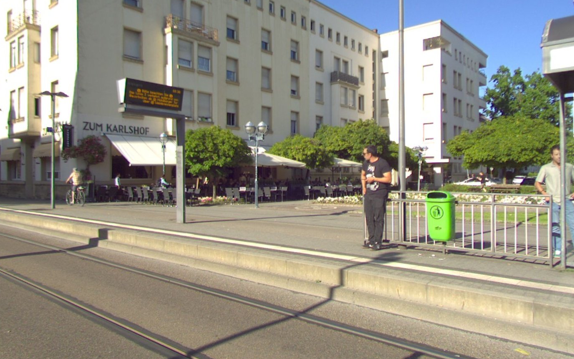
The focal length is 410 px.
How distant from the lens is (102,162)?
24.2 m

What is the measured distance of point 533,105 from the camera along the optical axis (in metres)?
65.8

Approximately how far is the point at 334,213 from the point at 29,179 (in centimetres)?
2359

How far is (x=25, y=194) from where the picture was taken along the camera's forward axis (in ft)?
94.7

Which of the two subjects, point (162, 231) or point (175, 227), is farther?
point (175, 227)

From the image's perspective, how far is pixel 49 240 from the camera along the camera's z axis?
33.3 feet

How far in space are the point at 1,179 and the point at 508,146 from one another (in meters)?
38.4

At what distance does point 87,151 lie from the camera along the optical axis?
2312cm

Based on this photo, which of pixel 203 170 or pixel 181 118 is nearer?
pixel 181 118

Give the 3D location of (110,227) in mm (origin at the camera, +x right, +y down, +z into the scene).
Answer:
(-4182, 1098, 9822)

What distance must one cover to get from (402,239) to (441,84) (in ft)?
141

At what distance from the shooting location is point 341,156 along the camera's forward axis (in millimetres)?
38135

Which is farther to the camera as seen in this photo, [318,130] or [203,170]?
[318,130]

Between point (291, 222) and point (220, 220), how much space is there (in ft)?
7.16

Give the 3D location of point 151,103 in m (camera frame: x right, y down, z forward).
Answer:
(-3.36, -1.85, 10.23)

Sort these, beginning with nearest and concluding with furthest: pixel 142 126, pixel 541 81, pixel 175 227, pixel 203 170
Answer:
pixel 175 227 < pixel 203 170 < pixel 142 126 < pixel 541 81

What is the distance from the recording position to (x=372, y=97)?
166ft

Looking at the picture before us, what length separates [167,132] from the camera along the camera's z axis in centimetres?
2774

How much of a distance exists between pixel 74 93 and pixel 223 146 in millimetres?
9413

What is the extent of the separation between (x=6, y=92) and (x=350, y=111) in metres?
31.3

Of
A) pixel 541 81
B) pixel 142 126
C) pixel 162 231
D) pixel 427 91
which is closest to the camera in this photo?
pixel 162 231

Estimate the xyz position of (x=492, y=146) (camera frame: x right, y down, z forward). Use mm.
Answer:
(14916, -2303, 30296)

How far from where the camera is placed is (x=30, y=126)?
26673mm
